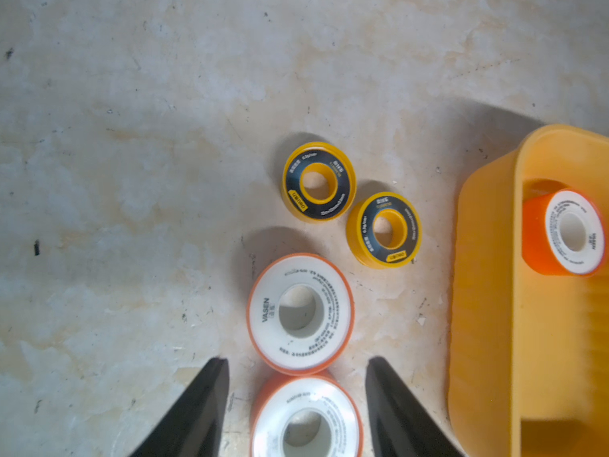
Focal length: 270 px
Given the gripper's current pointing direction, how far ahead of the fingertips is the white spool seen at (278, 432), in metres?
0.028 metres

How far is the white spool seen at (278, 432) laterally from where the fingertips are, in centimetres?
left: 1.6 centimetres

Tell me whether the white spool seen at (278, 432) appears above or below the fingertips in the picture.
below

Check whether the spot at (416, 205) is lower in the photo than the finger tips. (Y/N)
N

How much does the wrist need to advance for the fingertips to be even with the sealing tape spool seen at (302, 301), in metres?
0.091 metres

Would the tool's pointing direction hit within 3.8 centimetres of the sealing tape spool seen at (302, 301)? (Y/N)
N

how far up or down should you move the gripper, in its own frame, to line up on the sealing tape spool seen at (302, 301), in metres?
down: 0.055 metres

